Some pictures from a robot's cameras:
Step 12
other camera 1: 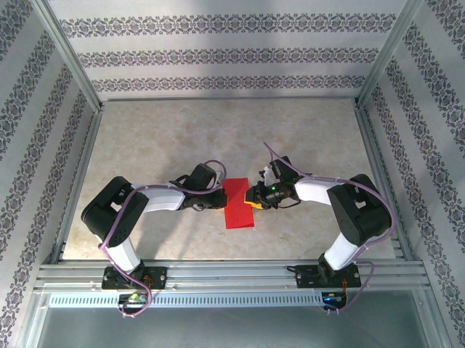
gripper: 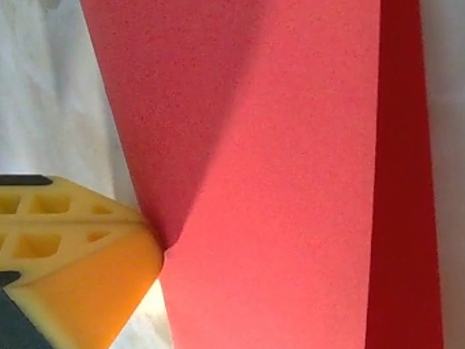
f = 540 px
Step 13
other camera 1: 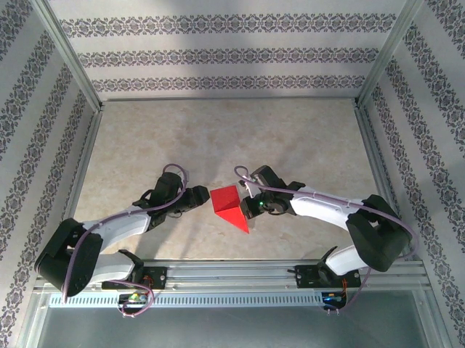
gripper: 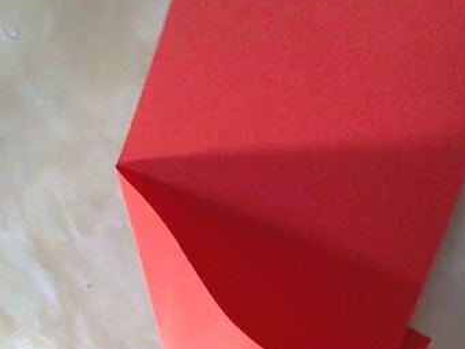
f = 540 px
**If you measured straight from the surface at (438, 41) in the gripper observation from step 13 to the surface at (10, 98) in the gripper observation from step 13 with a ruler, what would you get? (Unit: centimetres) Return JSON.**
{"estimate_cm": 14.6}

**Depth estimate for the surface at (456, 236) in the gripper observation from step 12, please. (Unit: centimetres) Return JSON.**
{"estimate_cm": 7.5}

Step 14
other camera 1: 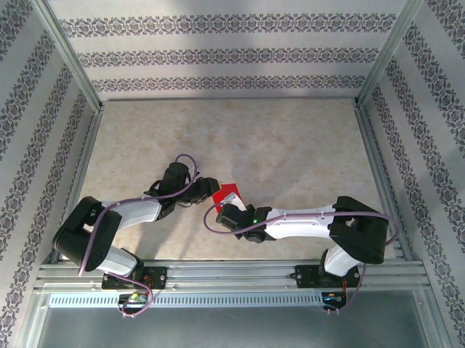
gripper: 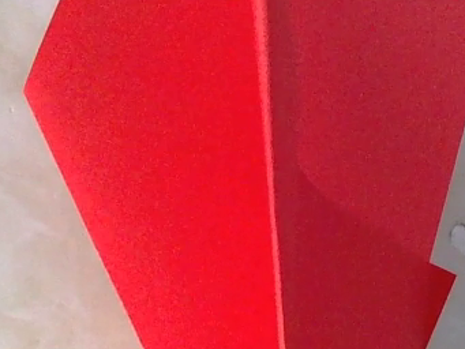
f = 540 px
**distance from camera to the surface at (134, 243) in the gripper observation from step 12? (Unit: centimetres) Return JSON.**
{"estimate_cm": 14.2}

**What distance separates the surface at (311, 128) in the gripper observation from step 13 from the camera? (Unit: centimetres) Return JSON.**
{"estimate_cm": 13.9}

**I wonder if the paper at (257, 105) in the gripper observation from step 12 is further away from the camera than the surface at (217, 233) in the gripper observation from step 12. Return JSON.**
{"estimate": false}

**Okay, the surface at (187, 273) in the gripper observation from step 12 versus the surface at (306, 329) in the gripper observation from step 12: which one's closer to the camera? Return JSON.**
{"estimate": "surface at (306, 329) in the gripper observation from step 12"}

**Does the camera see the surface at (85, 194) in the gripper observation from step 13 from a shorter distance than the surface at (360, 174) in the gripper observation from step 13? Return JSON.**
{"estimate": false}

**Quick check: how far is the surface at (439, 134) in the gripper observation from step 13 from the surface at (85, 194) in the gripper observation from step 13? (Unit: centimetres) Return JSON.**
{"estimate_cm": 11.1}

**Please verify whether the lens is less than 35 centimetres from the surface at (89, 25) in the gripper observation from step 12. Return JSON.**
{"estimate": true}

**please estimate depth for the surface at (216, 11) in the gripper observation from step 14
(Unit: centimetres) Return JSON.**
{"estimate_cm": 12.4}

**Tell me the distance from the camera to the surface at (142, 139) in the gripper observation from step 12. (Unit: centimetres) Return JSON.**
{"estimate_cm": 14.3}

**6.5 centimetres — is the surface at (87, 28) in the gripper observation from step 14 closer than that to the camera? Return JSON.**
{"estimate": false}

